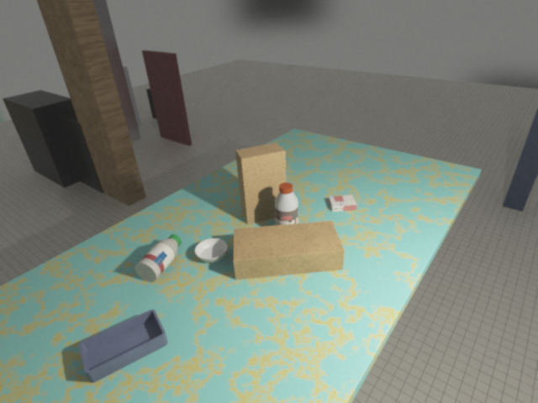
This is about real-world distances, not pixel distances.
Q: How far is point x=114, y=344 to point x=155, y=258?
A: approximately 6.9 inches
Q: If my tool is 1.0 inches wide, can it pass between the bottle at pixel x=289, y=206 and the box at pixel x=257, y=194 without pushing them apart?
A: yep
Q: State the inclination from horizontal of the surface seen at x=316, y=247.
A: approximately 0°
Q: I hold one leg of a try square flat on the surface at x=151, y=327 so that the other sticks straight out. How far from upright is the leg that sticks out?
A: approximately 1°
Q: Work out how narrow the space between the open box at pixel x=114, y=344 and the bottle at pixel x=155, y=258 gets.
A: approximately 3.5 inches
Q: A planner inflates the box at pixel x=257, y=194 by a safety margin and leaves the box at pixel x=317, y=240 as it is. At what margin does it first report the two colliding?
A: approximately 3.3 inches
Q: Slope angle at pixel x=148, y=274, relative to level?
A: approximately 90°
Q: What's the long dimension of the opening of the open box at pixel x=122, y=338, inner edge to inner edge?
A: approximately 4.6 inches
